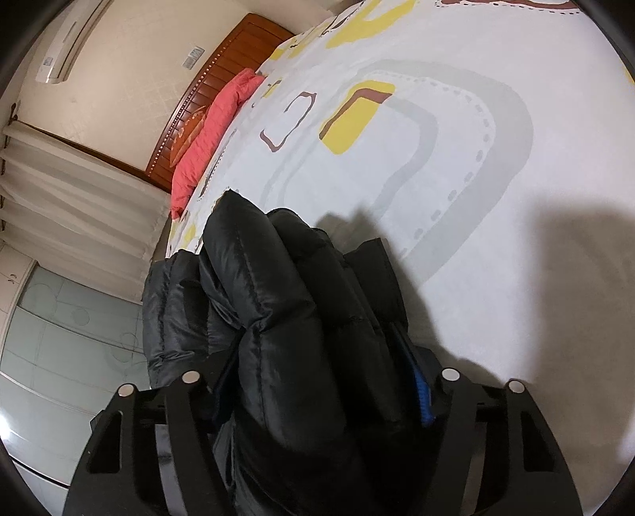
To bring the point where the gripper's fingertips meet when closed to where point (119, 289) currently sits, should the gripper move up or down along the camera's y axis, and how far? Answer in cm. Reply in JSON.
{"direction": "down", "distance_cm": 18.7}

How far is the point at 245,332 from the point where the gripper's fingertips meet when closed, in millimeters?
51

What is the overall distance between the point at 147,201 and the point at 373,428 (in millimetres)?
1994

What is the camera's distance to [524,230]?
0.071m

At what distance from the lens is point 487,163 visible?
3.48 inches

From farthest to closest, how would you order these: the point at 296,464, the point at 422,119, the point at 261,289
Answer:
1. the point at 422,119
2. the point at 261,289
3. the point at 296,464

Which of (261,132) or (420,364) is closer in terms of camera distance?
(420,364)

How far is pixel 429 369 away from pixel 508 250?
56mm

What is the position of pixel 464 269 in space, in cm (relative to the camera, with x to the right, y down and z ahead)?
(5.9, 0.1, 8.9)

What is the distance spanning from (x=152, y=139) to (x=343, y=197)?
184.2 centimetres

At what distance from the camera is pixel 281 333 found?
3.19 inches

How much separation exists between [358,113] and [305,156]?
0.231ft

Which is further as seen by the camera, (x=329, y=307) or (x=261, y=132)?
(x=261, y=132)

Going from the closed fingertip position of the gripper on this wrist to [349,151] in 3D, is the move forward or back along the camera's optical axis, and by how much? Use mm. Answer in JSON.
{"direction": "forward", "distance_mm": 44}

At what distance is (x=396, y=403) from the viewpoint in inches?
2.88

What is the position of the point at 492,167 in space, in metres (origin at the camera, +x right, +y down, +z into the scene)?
(0.080, -0.047, 0.086)

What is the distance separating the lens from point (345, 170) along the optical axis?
169mm

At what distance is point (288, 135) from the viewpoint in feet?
0.942

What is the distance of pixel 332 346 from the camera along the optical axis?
0.089 m

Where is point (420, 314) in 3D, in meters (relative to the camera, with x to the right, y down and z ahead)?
(0.043, 0.021, 0.099)

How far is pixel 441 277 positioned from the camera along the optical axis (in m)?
0.096

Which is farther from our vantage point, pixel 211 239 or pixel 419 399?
pixel 211 239

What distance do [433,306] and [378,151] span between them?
10.9 cm

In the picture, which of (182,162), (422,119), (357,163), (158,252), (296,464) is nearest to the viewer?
(296,464)

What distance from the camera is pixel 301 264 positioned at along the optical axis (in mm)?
109

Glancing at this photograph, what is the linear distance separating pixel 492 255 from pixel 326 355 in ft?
0.251

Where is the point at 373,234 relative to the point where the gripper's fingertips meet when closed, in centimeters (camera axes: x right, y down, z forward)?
(2.8, -5.5, 0.3)
